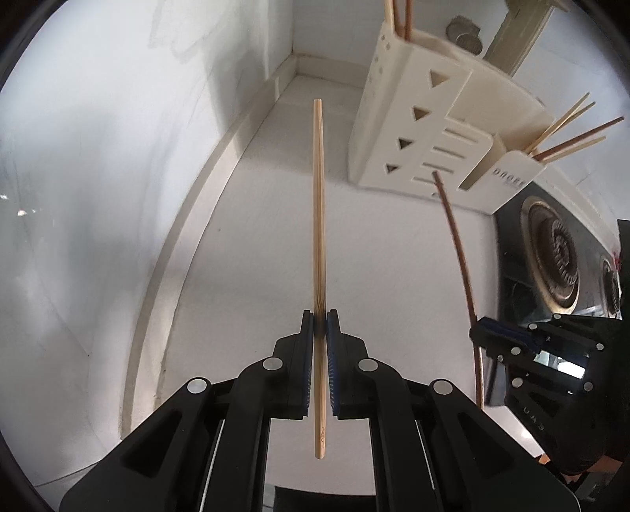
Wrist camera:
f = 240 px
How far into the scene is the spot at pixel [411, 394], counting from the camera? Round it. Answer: 3 in
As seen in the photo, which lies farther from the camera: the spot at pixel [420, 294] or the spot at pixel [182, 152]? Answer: the spot at pixel [420, 294]
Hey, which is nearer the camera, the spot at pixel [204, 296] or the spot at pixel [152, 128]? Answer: the spot at pixel [152, 128]
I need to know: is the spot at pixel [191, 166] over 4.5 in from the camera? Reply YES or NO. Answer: YES
